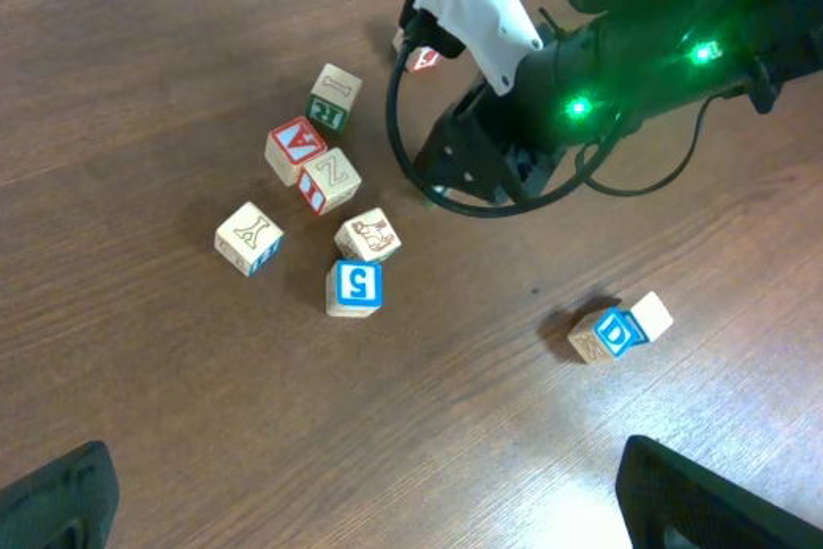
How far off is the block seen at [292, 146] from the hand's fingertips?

Approximately 284 millimeters.

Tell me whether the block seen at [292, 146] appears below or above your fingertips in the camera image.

Above.

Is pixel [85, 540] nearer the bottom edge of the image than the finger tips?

Yes.

